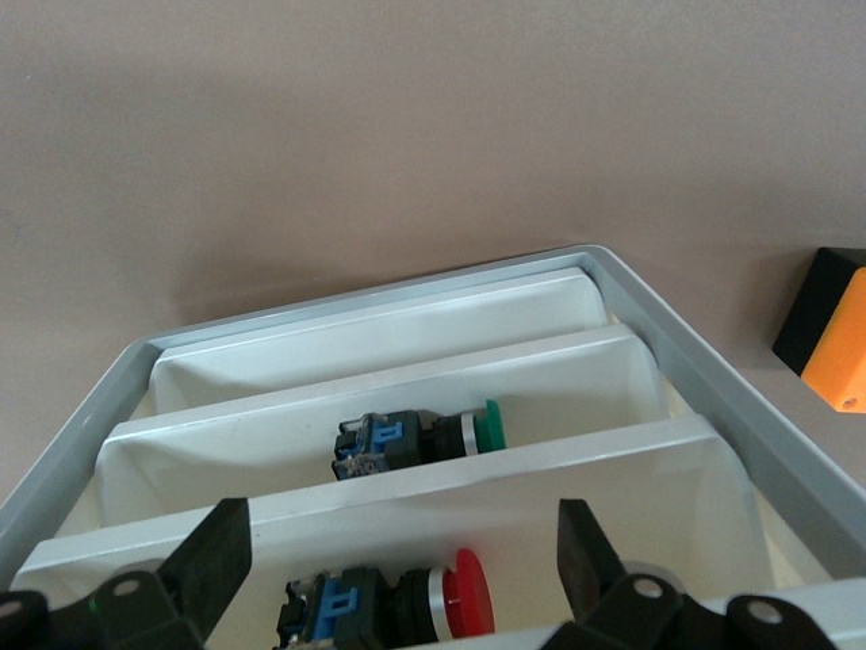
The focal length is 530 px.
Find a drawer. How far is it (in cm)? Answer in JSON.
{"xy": [406, 352], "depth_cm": 31.2}
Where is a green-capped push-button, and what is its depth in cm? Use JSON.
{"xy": [420, 436], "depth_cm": 24.0}
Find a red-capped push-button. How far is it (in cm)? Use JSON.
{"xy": [393, 605], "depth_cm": 19.2}
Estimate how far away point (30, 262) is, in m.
0.30
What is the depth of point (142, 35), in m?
0.25
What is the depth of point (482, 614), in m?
0.19
